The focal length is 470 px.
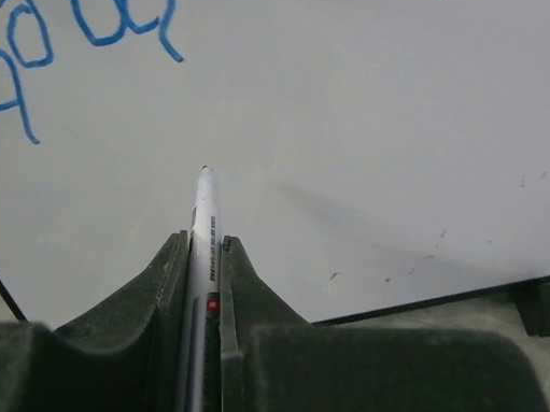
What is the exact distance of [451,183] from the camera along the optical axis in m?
0.256

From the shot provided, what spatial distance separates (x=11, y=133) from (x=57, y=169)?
2.8 centimetres

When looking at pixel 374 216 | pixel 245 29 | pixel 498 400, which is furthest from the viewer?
pixel 374 216

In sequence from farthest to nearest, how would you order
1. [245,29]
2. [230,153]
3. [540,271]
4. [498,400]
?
1. [540,271]
2. [230,153]
3. [245,29]
4. [498,400]

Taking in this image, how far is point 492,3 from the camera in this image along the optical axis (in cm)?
21.1

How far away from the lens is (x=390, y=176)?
0.249 metres

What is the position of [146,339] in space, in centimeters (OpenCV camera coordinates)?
(-1.9, 2.0, 6.9)

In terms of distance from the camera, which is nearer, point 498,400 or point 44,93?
point 498,400

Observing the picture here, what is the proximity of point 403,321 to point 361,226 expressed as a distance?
8.9cm

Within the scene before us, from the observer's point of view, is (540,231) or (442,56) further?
(540,231)

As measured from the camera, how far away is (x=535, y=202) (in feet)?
0.876

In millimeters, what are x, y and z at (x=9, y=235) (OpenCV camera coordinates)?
(-149, 17, 248)

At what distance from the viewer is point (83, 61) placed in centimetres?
20.5

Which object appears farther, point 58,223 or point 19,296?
point 19,296

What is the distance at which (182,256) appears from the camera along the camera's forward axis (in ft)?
0.396

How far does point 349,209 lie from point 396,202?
25mm

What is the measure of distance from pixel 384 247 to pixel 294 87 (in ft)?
0.354

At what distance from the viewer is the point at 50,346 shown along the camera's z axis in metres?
0.038

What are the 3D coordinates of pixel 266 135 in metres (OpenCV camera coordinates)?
(-0.005, -0.035, 0.231)

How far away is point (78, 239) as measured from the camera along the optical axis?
0.253 metres

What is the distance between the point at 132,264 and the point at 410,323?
181 millimetres

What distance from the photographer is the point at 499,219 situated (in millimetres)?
270

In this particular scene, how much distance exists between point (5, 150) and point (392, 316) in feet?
0.823
